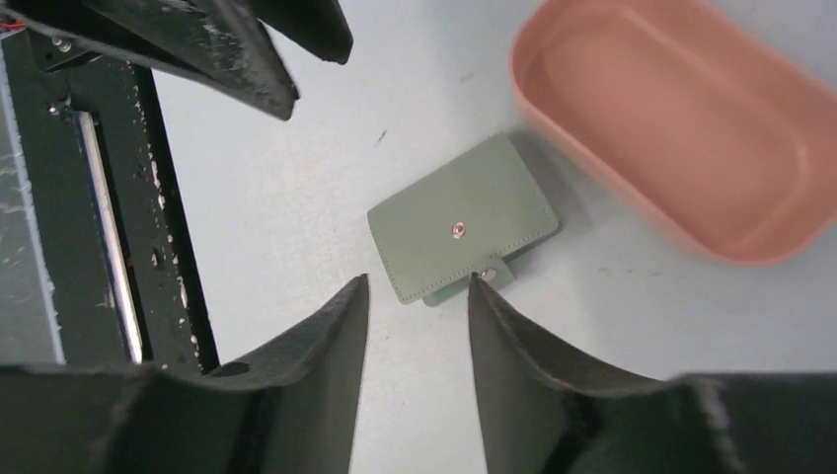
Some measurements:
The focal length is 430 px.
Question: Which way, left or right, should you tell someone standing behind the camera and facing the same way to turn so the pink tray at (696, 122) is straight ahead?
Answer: right

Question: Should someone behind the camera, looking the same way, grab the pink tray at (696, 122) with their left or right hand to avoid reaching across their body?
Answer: right

